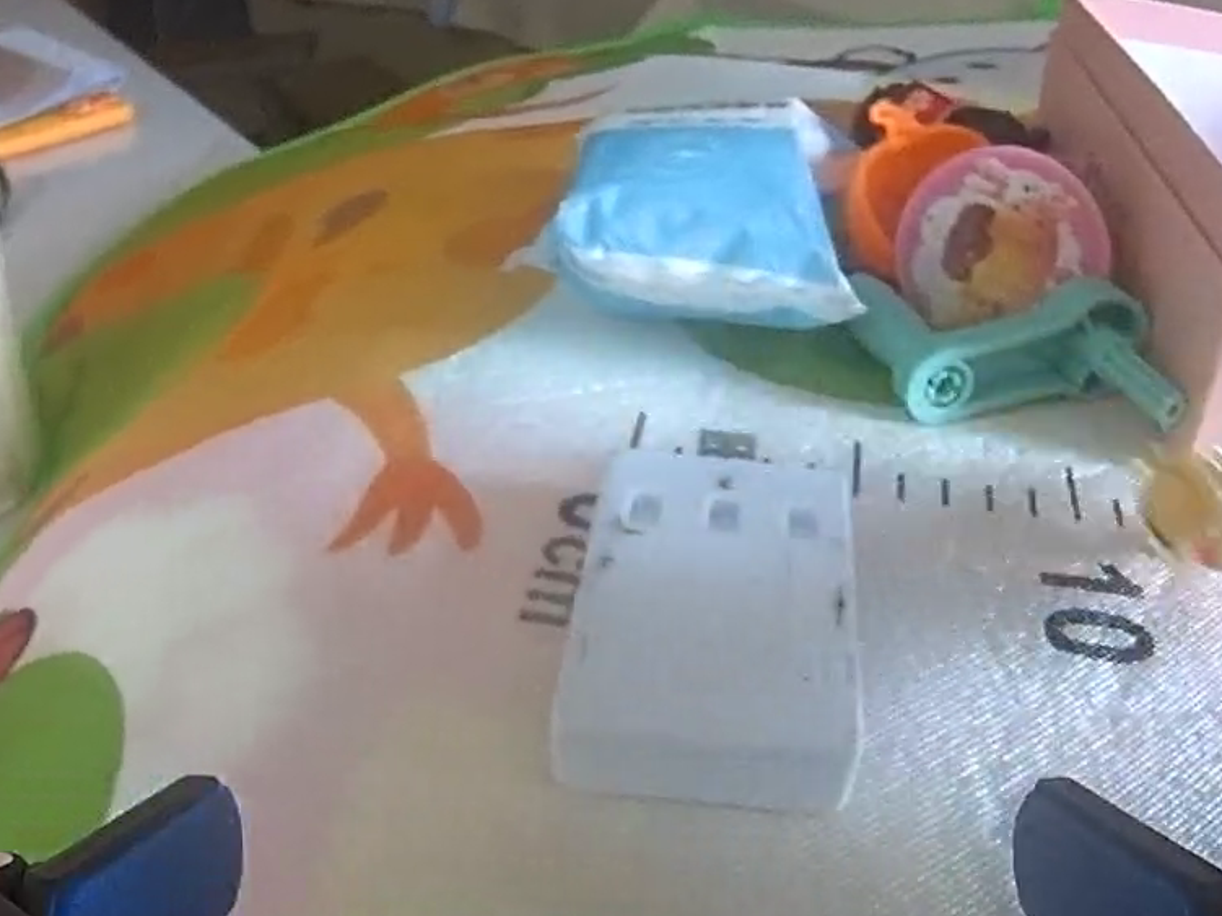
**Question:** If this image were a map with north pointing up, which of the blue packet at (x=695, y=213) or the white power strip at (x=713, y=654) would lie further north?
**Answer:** the blue packet

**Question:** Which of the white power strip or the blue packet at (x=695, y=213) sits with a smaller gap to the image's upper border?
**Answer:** the blue packet

